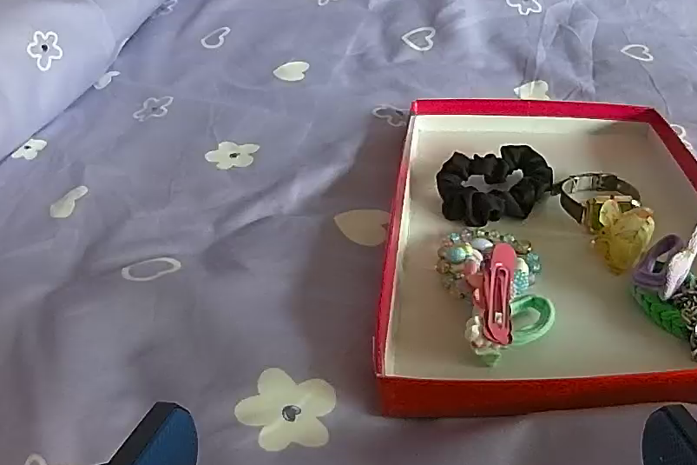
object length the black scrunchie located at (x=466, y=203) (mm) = 78
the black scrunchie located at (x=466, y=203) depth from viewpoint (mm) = 335
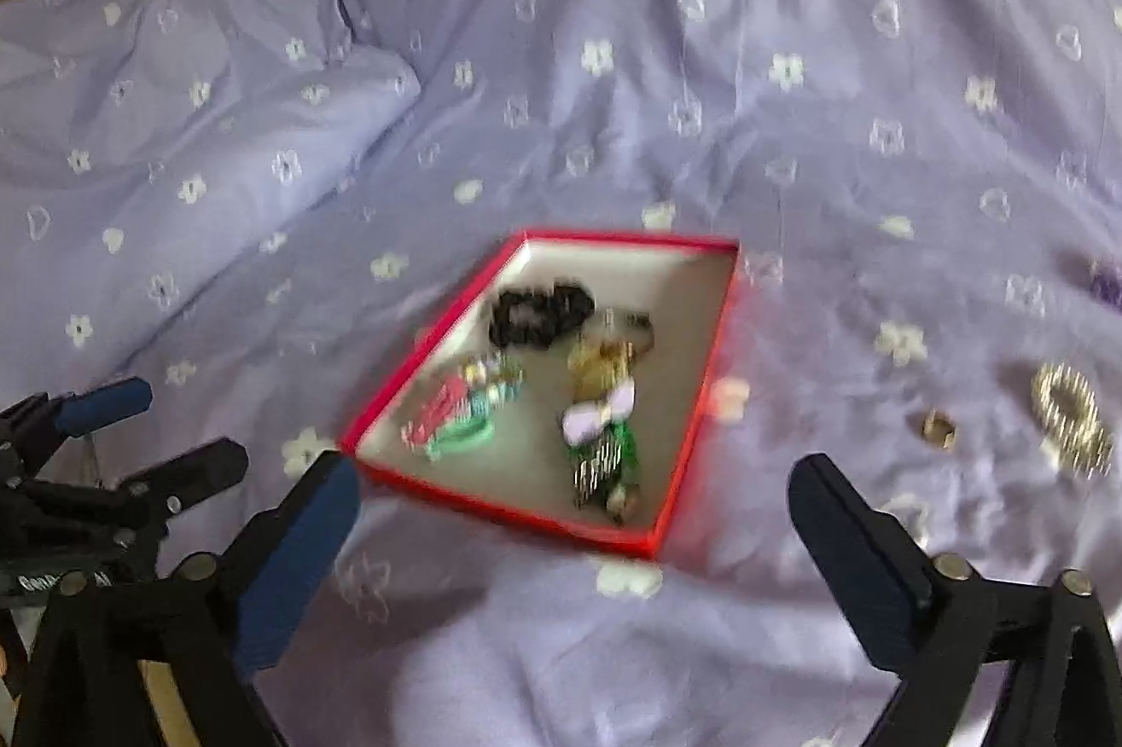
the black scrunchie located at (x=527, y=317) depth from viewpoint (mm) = 426
